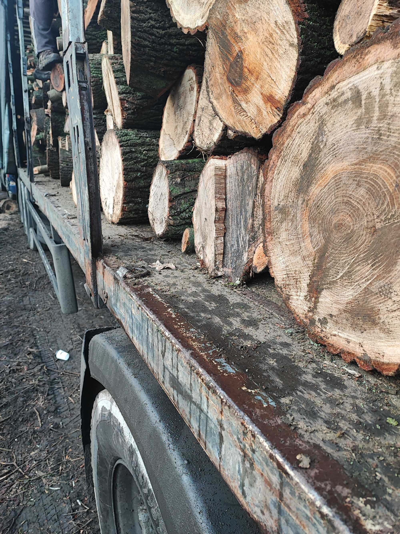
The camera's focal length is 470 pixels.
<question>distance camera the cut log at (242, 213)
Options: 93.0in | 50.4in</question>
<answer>50.4in</answer>
